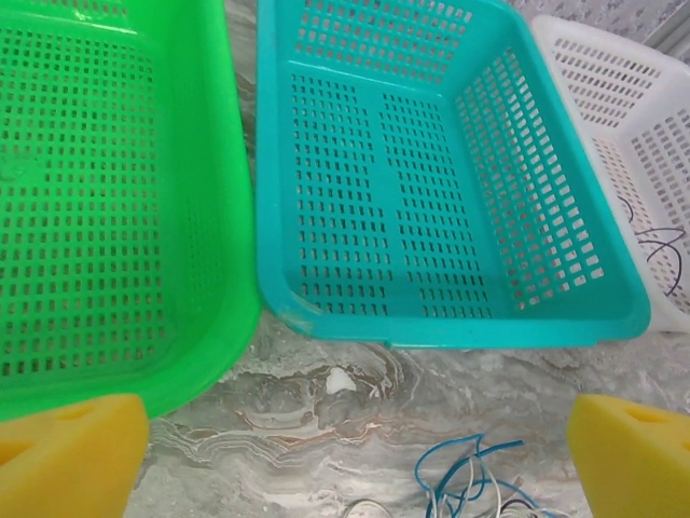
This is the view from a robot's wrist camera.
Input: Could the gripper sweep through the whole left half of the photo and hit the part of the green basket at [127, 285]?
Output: yes
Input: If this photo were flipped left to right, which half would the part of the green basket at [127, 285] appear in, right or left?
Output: right
